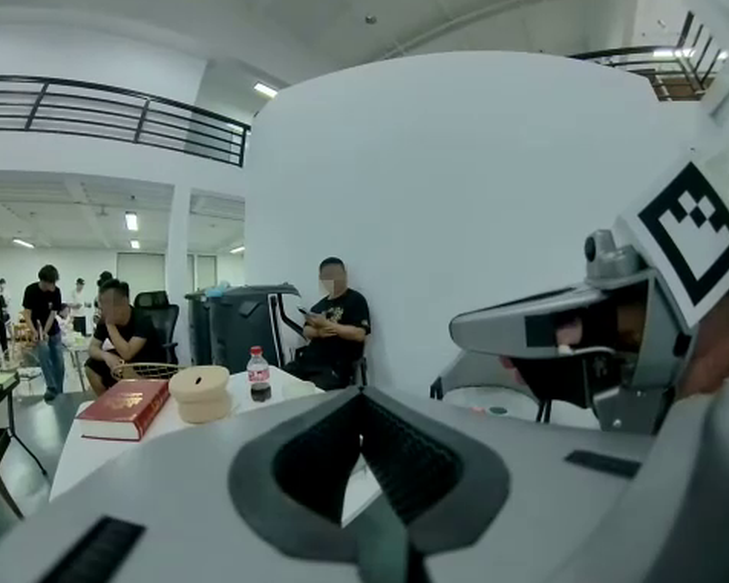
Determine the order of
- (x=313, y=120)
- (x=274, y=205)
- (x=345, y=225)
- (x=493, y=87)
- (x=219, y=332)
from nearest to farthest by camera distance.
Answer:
(x=493, y=87), (x=219, y=332), (x=345, y=225), (x=313, y=120), (x=274, y=205)

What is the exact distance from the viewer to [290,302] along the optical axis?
1728mm

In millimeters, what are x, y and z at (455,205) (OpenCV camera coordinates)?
(526, -486, 1222)

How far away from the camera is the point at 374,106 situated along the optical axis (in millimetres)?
1497

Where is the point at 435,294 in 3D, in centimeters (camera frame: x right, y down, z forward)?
(41.8, 2.1, 132.7)

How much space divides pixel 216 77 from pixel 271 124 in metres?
2.736

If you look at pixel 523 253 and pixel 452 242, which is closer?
pixel 523 253

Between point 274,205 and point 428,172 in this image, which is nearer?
point 428,172

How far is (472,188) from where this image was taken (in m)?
1.153

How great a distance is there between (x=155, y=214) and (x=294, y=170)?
3261mm

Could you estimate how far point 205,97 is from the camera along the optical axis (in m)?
2.965

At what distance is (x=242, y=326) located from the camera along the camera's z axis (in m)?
1.429

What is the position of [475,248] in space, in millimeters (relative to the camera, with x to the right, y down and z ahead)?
(606, -227, 1177)

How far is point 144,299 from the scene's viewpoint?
1.688m

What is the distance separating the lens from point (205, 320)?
1882mm

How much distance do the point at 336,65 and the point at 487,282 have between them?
604.7cm

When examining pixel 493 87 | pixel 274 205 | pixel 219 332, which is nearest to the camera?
pixel 493 87

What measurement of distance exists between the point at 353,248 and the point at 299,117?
69.74 inches

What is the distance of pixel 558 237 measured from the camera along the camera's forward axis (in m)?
0.925

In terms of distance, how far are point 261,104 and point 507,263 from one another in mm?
5859

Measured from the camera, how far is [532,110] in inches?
34.85

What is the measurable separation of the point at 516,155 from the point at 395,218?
0.809 meters

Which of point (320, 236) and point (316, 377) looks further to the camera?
point (320, 236)
